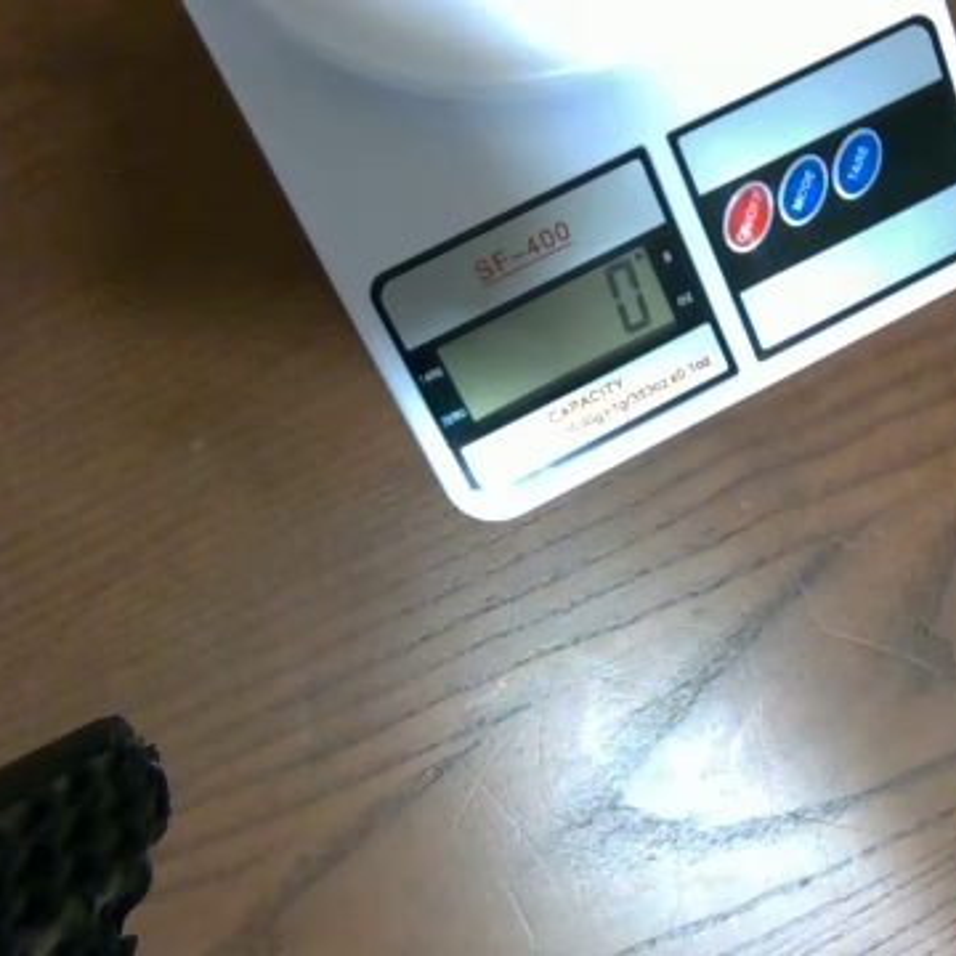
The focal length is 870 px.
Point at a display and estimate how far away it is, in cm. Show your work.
Pixel: (604, 309)
Edges: (454, 387), (658, 285)
Span in the image = √((658 - 454)² + (387 - 285)²) = 228 px
True span ≈ 5.1 cm
Depth = focal length × true span / span in the image = 870 × 5.1 / 228 = 19.5 cm
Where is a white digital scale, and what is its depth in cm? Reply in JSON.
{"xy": [633, 195], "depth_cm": 18.9}
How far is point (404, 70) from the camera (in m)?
0.171
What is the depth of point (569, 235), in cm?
18.9
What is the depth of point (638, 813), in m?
0.229
